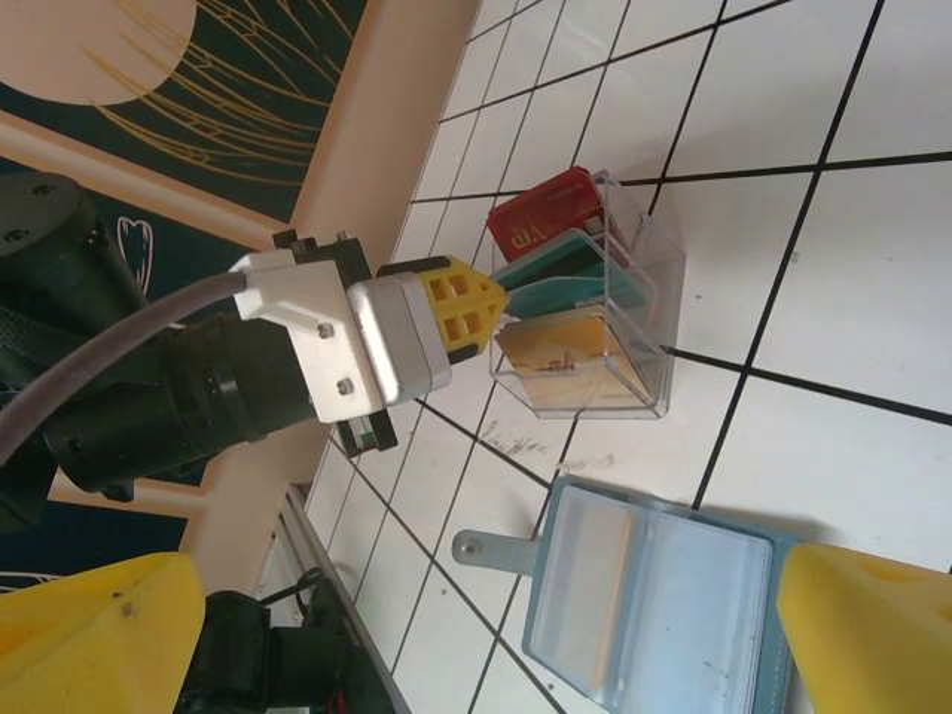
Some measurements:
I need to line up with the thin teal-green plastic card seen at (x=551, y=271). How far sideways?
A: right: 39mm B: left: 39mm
A
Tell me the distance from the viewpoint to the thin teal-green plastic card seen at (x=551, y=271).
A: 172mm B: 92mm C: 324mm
C
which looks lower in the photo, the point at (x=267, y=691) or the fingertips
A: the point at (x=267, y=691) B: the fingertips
A
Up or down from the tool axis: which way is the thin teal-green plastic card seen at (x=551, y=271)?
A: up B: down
B
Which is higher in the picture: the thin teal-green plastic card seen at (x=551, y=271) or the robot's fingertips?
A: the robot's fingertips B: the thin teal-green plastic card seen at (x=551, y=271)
B
